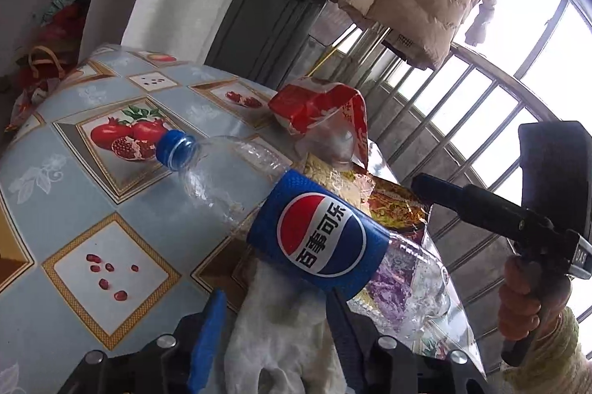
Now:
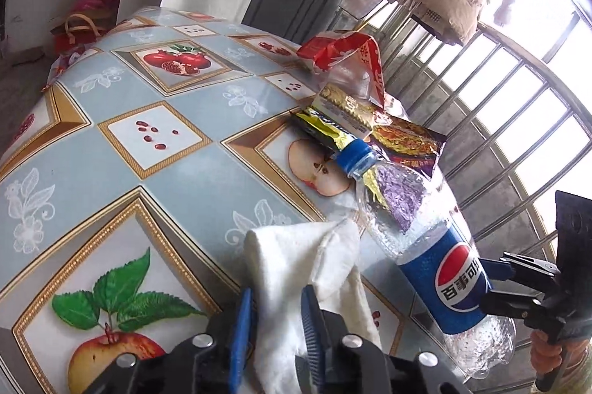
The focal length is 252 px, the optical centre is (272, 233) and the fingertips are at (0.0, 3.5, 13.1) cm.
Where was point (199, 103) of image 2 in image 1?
[158, 209]
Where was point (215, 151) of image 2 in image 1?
[186, 290]
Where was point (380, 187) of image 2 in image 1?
[370, 290]
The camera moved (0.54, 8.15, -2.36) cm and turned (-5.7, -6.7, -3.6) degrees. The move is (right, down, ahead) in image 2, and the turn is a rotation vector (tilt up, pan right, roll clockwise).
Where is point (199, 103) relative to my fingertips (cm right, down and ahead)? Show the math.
Same point in image 1: (158, 209)
Lens distortion: too large to triangulate
Depth by eye ≈ 20.4 cm
Right of the camera ≈ -6.8 cm
Down from the camera ≈ -12.1 cm
From the fingertips = (right, down, depth) - fingertips = (-6.8, -12.1, 20.4) - (0.0, 3.5, 13.1) = (-6.8, -15.6, 7.3) cm
Between the fingers? no
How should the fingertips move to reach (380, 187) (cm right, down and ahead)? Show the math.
Same point in image 1: (370, 290)
Lens distortion: too large to triangulate
Depth by eye ≈ 22.4 cm
Right of the camera ≈ 10.4 cm
Down from the camera ≈ -4.4 cm
From the fingertips = (right, down, depth) - fingertips = (10.4, -4.4, 22.4) - (0.0, 3.5, 13.1) = (10.4, -7.9, 9.3) cm
Between the fingers? no
